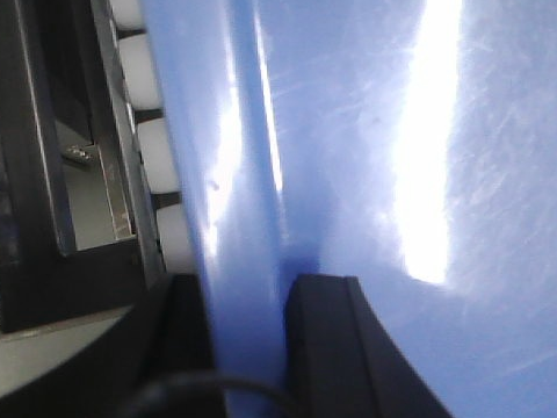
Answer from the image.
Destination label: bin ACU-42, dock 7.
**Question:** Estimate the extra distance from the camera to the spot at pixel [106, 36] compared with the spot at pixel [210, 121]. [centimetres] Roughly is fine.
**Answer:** 15 cm more distance.

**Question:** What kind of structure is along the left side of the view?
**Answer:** A dark frame with white rollers

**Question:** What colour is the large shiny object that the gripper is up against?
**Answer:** Blue

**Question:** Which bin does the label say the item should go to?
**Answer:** Bin ACU-42

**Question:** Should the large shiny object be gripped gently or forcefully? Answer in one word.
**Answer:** Gently

